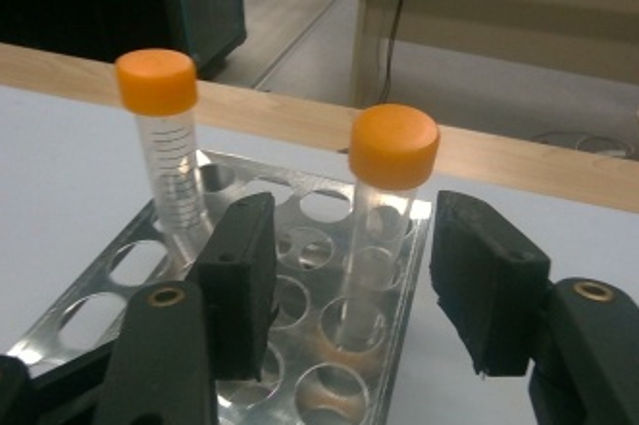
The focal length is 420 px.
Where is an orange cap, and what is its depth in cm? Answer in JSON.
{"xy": [153, 72], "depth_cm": 10.9}
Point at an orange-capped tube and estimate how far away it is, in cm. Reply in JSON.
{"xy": [395, 133], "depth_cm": 9.7}
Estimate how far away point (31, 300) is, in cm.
20.7
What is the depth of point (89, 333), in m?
0.196
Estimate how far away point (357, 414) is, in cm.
10.5
